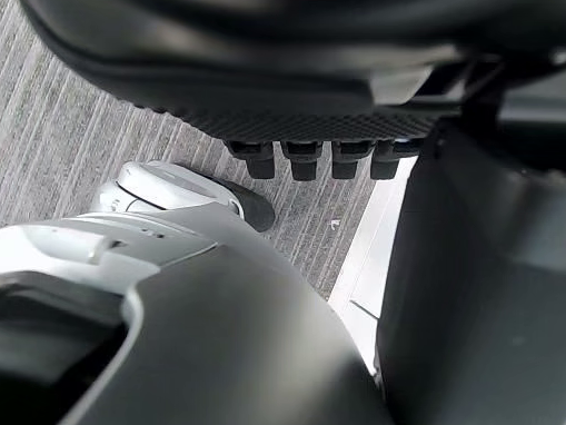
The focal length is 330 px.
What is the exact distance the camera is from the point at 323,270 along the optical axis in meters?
0.627

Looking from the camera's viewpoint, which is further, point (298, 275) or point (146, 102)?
point (298, 275)

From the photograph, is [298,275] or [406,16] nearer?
[406,16]

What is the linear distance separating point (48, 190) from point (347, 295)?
51.5cm

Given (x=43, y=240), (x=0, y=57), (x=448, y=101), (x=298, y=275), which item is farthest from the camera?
(x=0, y=57)

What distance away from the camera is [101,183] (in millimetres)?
577

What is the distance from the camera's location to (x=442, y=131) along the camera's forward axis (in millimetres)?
54

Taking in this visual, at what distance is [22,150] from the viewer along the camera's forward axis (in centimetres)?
56.1

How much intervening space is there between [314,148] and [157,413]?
0.105 metres

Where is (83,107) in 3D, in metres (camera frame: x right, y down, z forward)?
(-0.313, -0.165, 0.571)

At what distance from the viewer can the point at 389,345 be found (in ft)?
0.218

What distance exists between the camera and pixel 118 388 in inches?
1.88

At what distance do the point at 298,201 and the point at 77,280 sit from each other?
1.804 ft

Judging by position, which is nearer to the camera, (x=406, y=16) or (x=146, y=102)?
(x=406, y=16)

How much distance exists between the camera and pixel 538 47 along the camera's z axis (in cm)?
4.6

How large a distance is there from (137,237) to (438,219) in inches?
3.09

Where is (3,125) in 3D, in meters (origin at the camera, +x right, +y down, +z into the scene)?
(-0.426, -0.132, 0.556)

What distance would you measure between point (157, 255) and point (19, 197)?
0.609 metres

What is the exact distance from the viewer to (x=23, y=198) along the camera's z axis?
56.3 centimetres

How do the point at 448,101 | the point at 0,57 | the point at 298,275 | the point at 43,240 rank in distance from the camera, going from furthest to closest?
1. the point at 0,57
2. the point at 298,275
3. the point at 43,240
4. the point at 448,101

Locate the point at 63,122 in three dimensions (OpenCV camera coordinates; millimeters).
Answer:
(-342, -139, 568)

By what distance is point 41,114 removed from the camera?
1.848ft

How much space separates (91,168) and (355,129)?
1.940 feet
